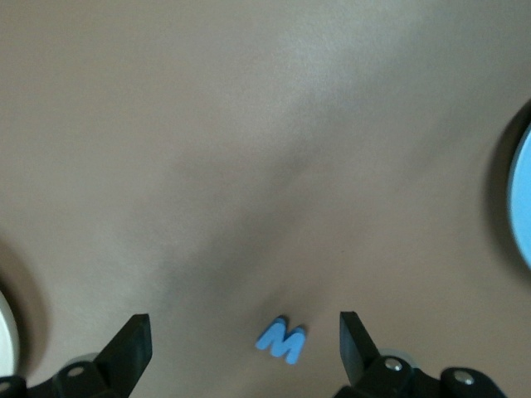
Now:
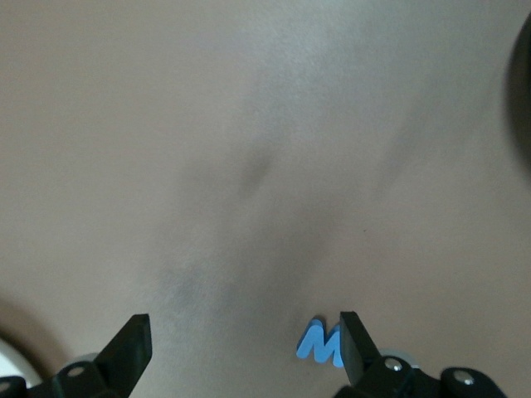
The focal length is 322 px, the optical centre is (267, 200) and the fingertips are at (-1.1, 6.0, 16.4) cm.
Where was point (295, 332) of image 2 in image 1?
[259, 325]
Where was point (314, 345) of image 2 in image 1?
[274, 341]
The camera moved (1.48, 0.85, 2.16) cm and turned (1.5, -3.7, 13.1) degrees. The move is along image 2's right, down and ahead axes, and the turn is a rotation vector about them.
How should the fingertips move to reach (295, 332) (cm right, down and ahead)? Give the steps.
Match in image 1: (259, 325)
Lens distortion: small
Corrected for the turn = (259, 325) rotated by (-1.5, 3.7, -13.1) degrees = (310, 331)
Disparity in x = 310 - 295 = 15 px
Pixels from centre = 310 - 267 = 43 px
Depth = (focal length * move right - pixels from centre * move ahead) / disparity = (322 * 1.48 - 43 * 2.16) / 15 = (476.56 - 92.88) / 15 = 383.68 / 15 = 25.6 cm
Right of the camera = (x - centre x) * depth / focal length = (295 - 267) * 25.6 / 322 = 2.2 cm
Down from the camera = (y - centre y) * depth / focal length = (332 - 200) * 25.6 / 322 = 10.5 cm
From the fingertips = (right, down, depth) - fingertips = (2.2, 10.5, 25.6) - (-1.1, 6.0, 16.4) = (3.3, 4.5, 9.2) cm
Between the fingers? no
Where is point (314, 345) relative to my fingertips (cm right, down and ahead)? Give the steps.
Match in image 1: (274, 341)
Lens distortion: small
Corrected for the turn = (274, 341) rotated by (-1.5, 3.7, -13.1) degrees = (328, 344)
Disparity in x = 328 - 314 = 14 px
Pixels from centre = 328 - 267 = 61 px
Depth = (focal length * move right - pixels from centre * move ahead) / disparity = (322 * 1.48 - 61 * 2.16) / 14 = (476.56 - 131.76) / 14 = 344.8 / 14 = 24.6 cm
Right of the camera ~ 3.7 cm
Down from the camera ~ 11.2 cm
From the fingertips = (right, down, depth) - fingertips = (3.7, 11.2, 24.6) - (-1.1, 6.0, 16.4) = (4.8, 5.2, 8.2) cm
Between the fingers? no
